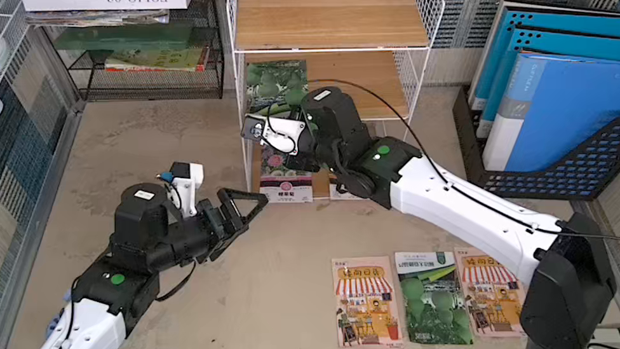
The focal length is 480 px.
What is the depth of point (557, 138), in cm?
94.1
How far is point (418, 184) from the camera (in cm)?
56.5
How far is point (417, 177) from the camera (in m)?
0.575
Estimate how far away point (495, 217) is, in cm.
51.5
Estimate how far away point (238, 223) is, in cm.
66.0
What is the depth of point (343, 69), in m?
0.930
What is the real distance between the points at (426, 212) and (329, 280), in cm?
40.6
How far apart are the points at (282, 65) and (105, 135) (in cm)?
50.3
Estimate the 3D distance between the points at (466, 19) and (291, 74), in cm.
48.7
